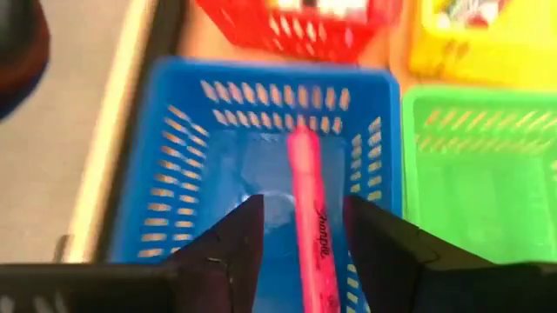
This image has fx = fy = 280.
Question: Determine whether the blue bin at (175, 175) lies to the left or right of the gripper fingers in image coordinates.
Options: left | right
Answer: left

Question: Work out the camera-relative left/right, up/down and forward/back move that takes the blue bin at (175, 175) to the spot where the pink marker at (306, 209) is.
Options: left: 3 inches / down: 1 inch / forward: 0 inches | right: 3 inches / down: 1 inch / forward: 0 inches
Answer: right: 3 inches / down: 1 inch / forward: 0 inches

